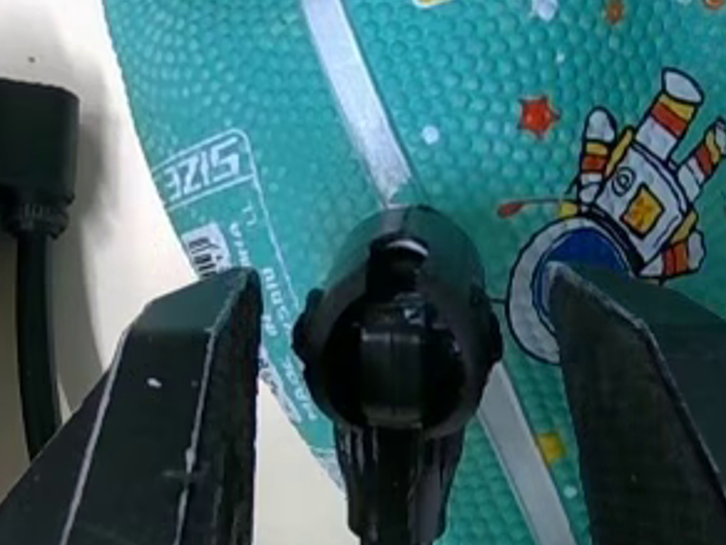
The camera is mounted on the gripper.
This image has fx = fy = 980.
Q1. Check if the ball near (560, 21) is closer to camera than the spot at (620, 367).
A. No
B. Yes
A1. A

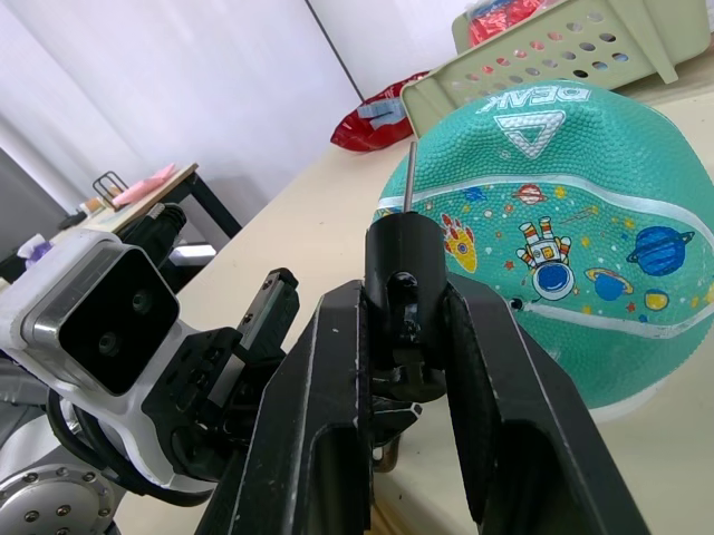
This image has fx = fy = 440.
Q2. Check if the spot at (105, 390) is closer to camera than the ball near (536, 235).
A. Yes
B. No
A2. A

